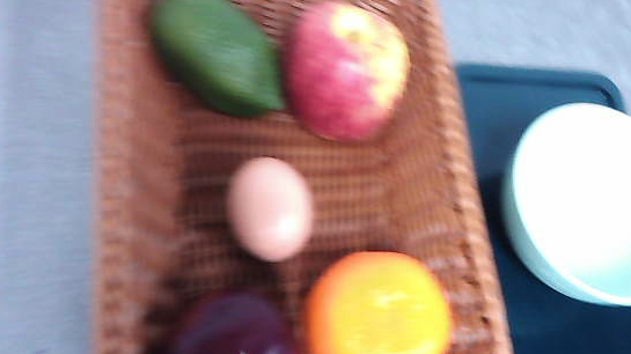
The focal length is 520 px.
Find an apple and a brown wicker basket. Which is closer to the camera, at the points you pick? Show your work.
Apple: at (345, 53), depth ≈ 28.6 cm
Brown wicker basket: at (400, 192), depth ≈ 33.9 cm
Comparison: 28.6 < 33.9
Closer to the camera: apple
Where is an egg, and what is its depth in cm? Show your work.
Position in the image: (269, 198)
Edge pixels: (270, 157), (270, 260)
Size in the image = 260 − 157 = 103 px
Real size ≈ 5.8 cm
Distance = focal length × real size / size in the image = 520 × 5.8 / 103 = 29.3 cm
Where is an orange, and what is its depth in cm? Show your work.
Position in the image: (379, 321)
Edge pixels: (306, 325), (450, 325)
Size in the image = 450 − 306 = 144 px
Real size ≈ 7.4 cm
Distance = focal length × real size / size in the image = 520 × 7.4 / 144 = 26.7 cm
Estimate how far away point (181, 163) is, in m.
0.314
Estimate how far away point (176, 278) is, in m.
0.289
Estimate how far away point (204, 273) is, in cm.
30.1
